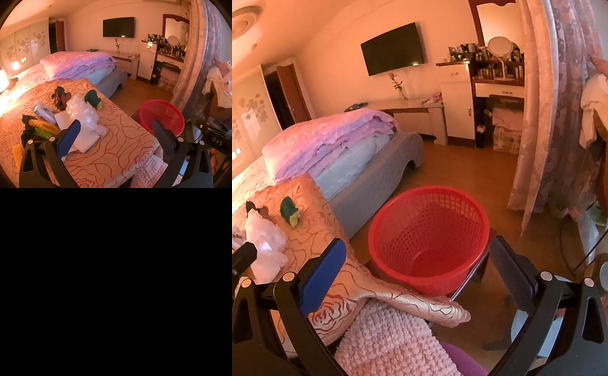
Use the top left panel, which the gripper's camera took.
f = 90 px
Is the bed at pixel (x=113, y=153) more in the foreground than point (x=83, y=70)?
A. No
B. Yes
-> B
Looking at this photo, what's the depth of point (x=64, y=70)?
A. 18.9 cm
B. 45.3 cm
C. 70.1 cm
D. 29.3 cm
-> C
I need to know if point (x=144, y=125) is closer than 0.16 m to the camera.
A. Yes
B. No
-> B
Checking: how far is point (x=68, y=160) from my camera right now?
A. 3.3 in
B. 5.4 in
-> B
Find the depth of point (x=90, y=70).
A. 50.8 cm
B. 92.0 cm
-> B
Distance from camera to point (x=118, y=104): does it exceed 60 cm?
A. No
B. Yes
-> B
